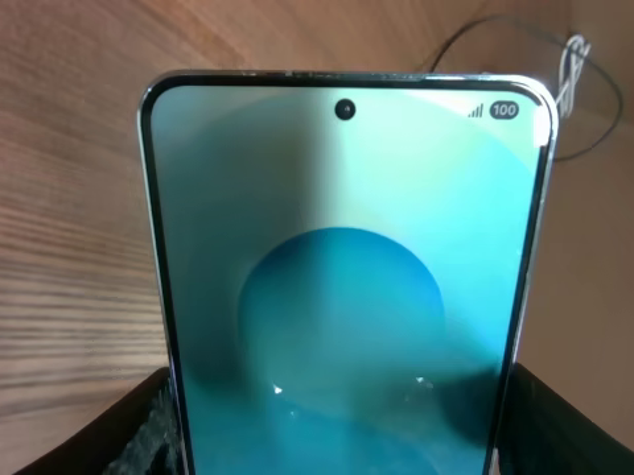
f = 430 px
Query: Range to point (312,418) (m)?
Result: 0.095 m
Query: How much distance lies between point (365,289) and point (604,359), point to point (m)?
Result: 0.858 m
Query: Of the two, point (365,289) and point (621,385), which is closest to the camera?
Result: Point (365,289)
